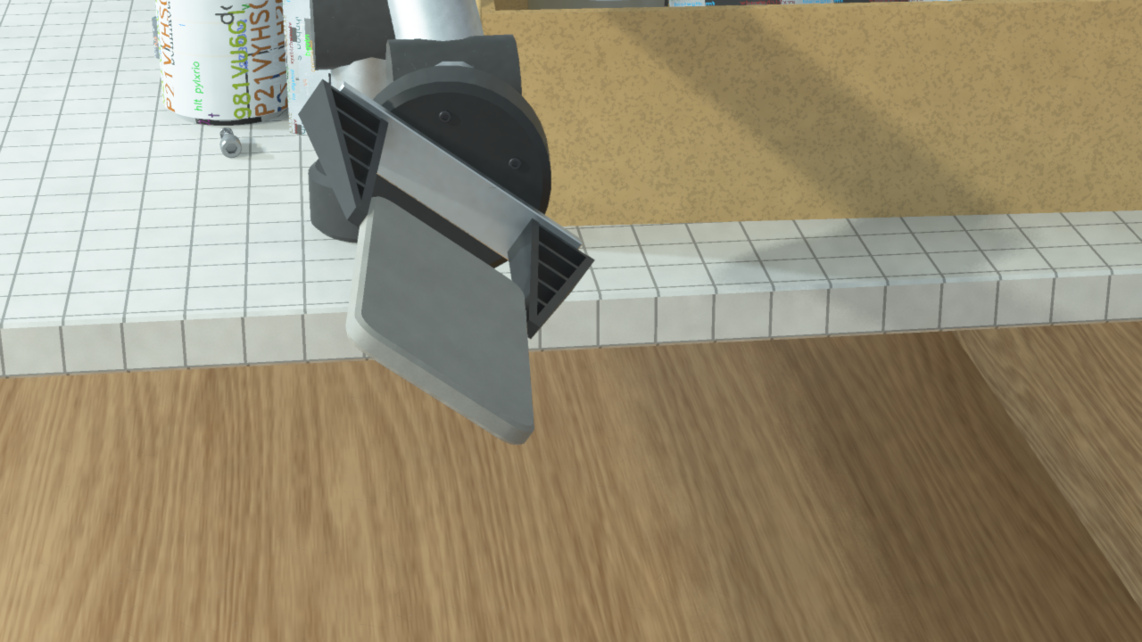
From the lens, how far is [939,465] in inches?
93.96

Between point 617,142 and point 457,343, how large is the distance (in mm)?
502

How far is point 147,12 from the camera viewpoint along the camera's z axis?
165.1 cm

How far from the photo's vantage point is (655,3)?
62.34 inches

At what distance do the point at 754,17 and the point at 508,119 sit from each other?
0.328 meters

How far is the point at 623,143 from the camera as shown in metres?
1.234

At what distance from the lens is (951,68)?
48.44 inches

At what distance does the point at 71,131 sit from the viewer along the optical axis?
4.603 ft

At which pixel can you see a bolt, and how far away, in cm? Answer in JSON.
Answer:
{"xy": [229, 144], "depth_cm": 135.6}

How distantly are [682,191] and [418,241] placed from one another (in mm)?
448

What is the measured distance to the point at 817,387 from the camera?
256.3 centimetres

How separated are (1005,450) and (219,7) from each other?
1.279m

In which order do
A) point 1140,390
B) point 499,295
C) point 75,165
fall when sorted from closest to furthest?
point 499,295 → point 75,165 → point 1140,390

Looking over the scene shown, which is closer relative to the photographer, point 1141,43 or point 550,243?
point 550,243

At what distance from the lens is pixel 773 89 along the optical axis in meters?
1.228

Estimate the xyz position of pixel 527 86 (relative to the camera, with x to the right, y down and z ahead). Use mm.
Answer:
(-23, -124, 1218)

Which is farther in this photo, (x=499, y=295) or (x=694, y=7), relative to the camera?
(x=694, y=7)

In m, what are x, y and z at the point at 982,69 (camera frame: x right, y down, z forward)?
(0.221, -0.135, 1.232)
